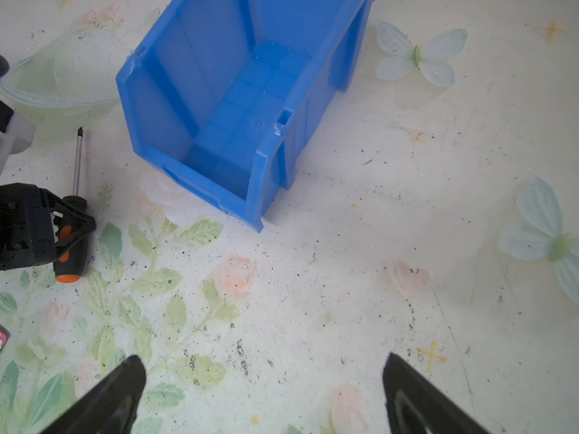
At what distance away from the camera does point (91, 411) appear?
0.195 feet

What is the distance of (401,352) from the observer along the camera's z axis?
0.233 metres

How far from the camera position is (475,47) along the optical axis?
321 mm

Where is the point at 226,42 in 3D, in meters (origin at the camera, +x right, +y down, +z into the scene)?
(-0.076, -0.193, 0.288)

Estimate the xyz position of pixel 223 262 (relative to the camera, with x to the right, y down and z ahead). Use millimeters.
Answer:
(-74, 48, 261)

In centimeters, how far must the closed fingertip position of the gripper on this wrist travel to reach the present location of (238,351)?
16.8

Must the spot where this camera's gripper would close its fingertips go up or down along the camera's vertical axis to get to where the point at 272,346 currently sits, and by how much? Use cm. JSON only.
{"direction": "down", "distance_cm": 6.7}

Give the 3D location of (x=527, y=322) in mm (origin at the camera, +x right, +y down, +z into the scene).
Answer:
(210, 88, 238)

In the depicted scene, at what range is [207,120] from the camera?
309mm

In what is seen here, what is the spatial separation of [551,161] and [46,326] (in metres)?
0.573

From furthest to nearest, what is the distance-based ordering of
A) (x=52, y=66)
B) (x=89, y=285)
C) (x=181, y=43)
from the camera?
(x=52, y=66) > (x=89, y=285) > (x=181, y=43)

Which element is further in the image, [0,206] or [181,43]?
[181,43]

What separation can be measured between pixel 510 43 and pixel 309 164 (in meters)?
0.267

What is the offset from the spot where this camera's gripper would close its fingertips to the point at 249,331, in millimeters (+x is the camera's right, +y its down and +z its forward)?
(-30, 56, 150)

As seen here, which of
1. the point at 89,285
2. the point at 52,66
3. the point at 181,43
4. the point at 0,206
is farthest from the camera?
the point at 52,66

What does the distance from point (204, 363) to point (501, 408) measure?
266 millimetres

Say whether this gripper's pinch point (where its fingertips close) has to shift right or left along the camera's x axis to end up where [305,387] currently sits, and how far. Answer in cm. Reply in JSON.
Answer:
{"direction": "right", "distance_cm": 2.6}

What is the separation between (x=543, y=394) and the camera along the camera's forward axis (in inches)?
8.78

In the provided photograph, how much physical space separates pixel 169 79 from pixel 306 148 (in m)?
0.160

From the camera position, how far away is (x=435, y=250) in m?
0.258

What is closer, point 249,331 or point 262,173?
point 262,173

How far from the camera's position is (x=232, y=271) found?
0.848 ft

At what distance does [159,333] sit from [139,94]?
0.225 meters

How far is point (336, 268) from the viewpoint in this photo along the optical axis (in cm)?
25.6

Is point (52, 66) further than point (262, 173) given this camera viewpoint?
Yes

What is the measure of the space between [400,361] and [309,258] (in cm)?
17.4

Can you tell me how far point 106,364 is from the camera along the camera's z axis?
23.7 cm
